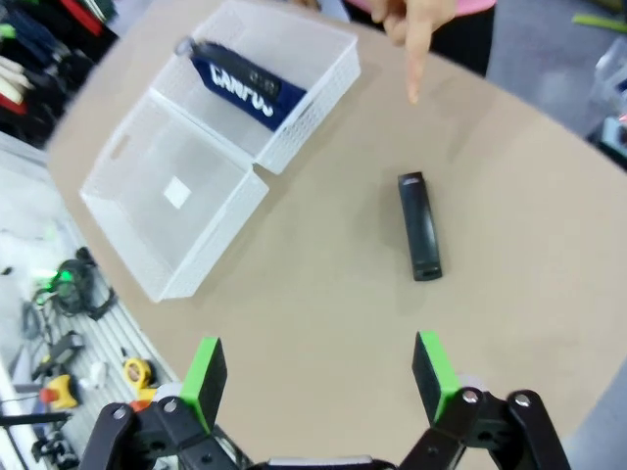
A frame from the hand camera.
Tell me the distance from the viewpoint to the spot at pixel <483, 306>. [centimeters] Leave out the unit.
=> 36.3
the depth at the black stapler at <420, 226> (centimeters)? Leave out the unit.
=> 36.3
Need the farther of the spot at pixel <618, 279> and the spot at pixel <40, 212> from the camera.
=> spot at pixel <40, 212>
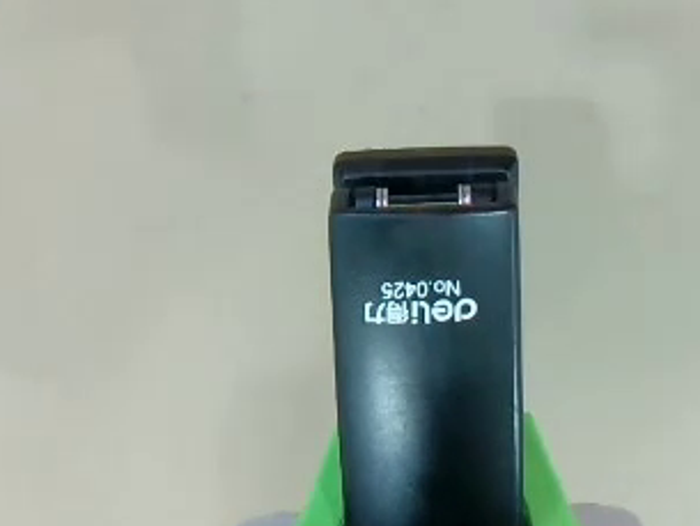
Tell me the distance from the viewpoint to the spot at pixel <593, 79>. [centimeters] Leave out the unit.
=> 26.8
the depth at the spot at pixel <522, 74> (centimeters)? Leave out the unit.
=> 27.1
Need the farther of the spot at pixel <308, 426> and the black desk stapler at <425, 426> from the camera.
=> spot at pixel <308, 426>
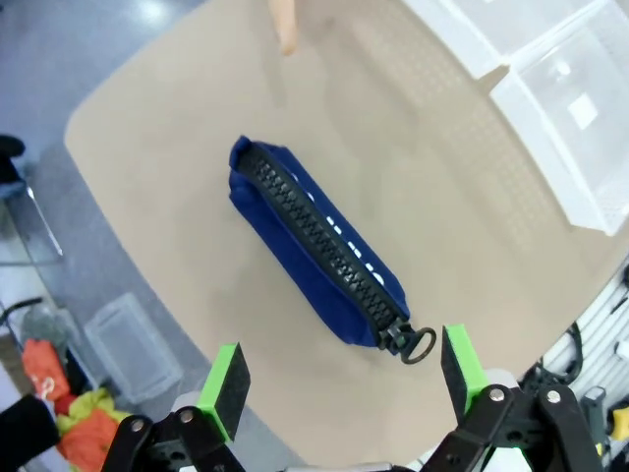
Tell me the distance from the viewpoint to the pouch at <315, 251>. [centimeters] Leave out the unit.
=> 26.7
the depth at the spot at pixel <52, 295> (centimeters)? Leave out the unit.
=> 124.2
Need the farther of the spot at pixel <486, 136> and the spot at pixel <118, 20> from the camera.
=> spot at pixel <118, 20>
